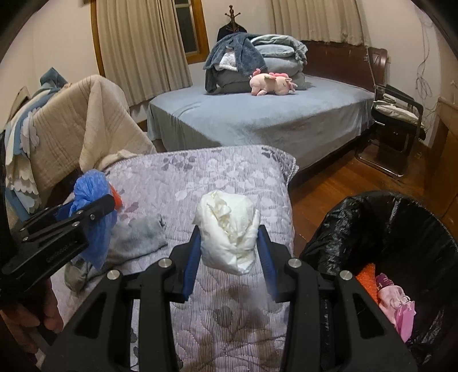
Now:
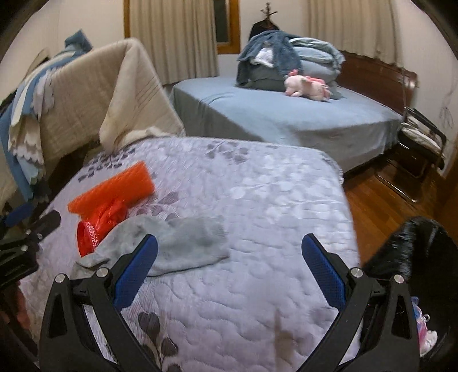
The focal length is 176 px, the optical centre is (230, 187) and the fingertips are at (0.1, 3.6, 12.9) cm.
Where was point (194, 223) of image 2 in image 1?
[142, 222]
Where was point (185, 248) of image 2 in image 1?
[137, 241]
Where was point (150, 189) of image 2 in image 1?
[120, 202]
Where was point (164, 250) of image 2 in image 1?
[124, 244]
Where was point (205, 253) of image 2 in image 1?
[150, 243]
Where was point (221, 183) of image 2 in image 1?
[170, 190]
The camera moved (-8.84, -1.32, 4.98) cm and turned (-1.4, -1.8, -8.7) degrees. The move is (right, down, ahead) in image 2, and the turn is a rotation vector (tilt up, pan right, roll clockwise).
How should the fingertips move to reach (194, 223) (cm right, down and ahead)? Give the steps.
Same point in image 1: (142, 222)
Lens distortion: too large to triangulate
Depth: about 18.3 cm
Right of the camera: about -3.8 cm
Down from the camera: about 3.9 cm
Offset = (right, down, depth) - fingertips = (-3.8, 3.9, 18.3) - (0.1, 3.6, 12.9) = (-3.9, 0.3, 5.4) cm
Would the fingertips close on that exact spot? no
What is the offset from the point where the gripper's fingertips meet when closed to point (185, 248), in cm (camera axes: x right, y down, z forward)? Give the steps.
Same point in image 1: (137, 241)
Lens distortion: too large to triangulate
Depth: about 17.5 cm
Right of the camera: about -4.8 cm
Down from the camera: about 6.4 cm
Offset = (right, down, depth) - fingertips = (-4.8, 6.4, 17.5) - (0.1, 3.6, 12.9) = (-4.9, 2.8, 4.6) cm
Would the fingertips close on that exact spot? no
